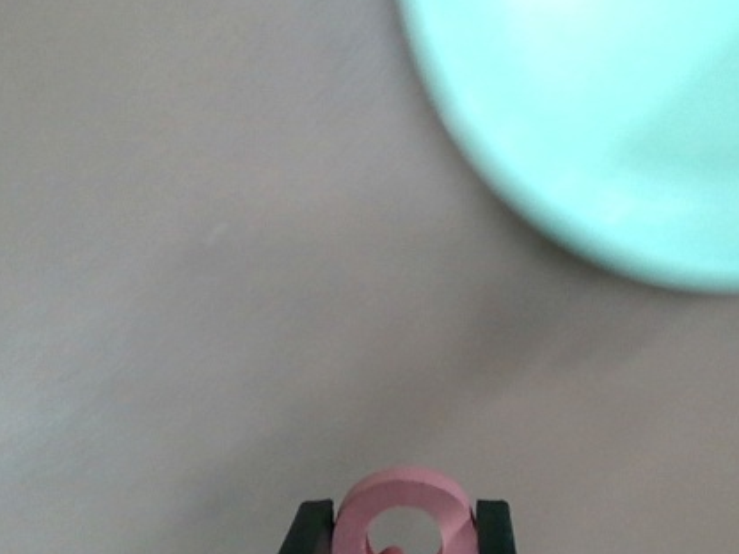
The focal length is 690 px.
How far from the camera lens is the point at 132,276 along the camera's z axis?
22.2 cm

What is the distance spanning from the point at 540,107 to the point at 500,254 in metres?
0.047

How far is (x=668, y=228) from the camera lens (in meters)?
0.197

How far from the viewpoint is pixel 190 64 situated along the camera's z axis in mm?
209

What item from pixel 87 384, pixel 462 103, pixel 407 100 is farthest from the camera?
pixel 87 384

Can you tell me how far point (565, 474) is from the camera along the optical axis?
228 millimetres

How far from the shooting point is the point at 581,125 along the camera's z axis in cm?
20.0

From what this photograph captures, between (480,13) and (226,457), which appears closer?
(480,13)

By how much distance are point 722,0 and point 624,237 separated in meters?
0.078

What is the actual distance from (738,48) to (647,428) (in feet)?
0.410

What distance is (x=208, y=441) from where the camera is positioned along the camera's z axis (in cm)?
23.2

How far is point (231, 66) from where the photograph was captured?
208 mm

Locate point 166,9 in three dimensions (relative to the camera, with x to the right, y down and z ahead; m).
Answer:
(-0.058, -0.077, 0.206)

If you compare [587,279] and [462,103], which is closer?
[462,103]

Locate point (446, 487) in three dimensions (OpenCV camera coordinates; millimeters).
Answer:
(17, 47, 151)

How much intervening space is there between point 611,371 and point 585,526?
0.188 feet

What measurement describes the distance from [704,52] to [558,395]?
116 mm

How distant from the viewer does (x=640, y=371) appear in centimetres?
22.0

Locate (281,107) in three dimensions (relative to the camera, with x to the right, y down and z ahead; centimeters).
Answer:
(-2.6, -5.0, 21.0)

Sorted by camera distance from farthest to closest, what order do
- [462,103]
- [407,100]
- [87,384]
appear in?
[87,384] → [407,100] → [462,103]

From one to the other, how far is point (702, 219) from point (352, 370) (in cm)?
11.9

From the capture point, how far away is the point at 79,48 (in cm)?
21.0

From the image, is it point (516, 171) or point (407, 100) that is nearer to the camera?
point (516, 171)
